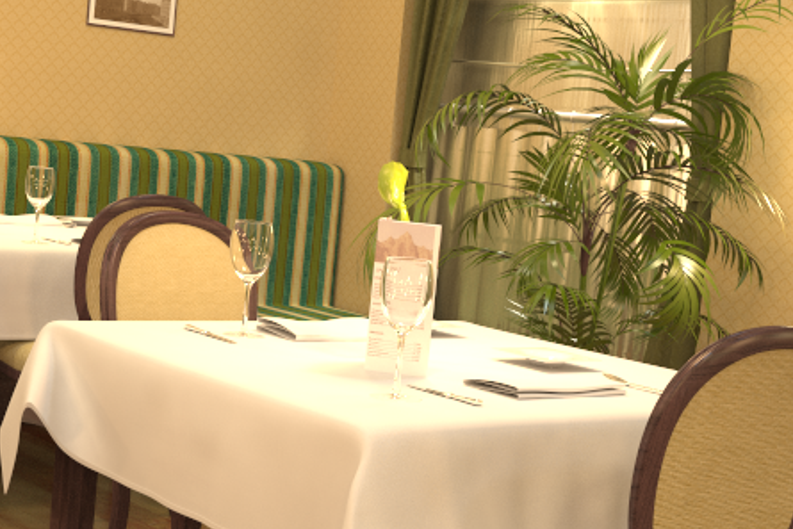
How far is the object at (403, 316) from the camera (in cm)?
257.4
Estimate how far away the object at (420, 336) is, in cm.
286.9
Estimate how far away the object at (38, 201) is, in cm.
475.5
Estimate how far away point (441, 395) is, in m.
2.645
